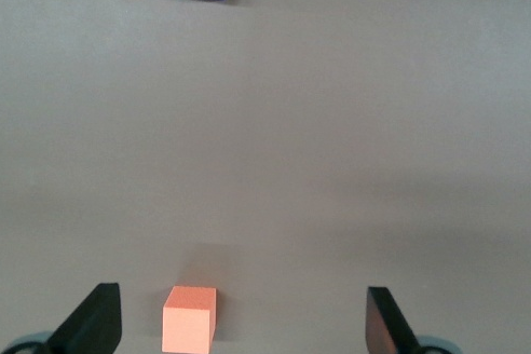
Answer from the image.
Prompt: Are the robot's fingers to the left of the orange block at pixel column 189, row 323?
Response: no

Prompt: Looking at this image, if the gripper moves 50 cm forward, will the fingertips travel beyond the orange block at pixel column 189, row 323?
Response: yes

